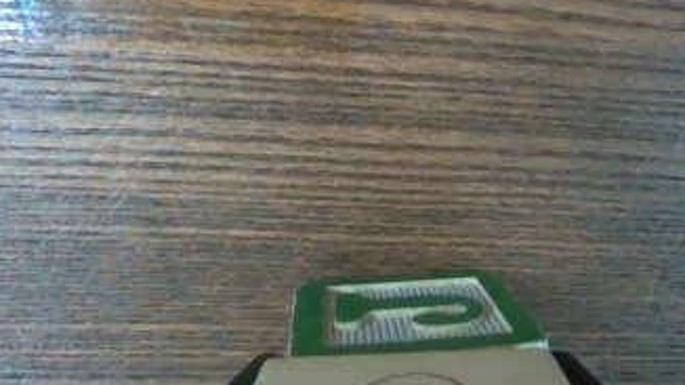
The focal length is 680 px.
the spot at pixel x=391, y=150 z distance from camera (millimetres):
103
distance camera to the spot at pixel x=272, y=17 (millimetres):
100
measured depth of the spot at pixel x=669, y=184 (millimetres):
104
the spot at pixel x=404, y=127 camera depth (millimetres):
102
